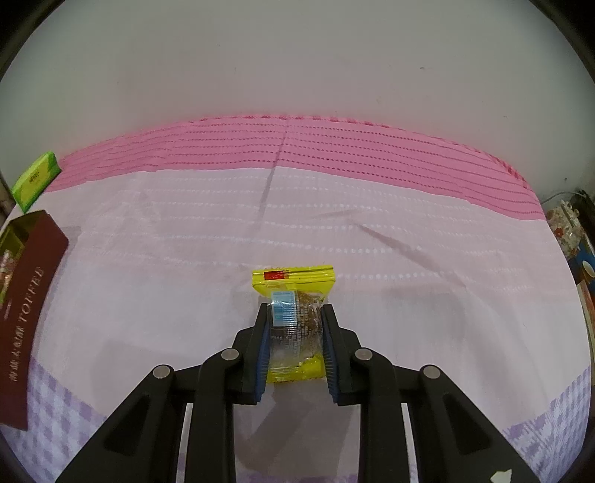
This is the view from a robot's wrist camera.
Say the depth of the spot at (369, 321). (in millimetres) 130 mm
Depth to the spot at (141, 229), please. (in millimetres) 171 mm
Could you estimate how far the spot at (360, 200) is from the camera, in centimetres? 19.6 cm
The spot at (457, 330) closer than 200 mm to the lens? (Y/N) Y
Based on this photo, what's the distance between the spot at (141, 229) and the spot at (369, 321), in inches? 7.7 in
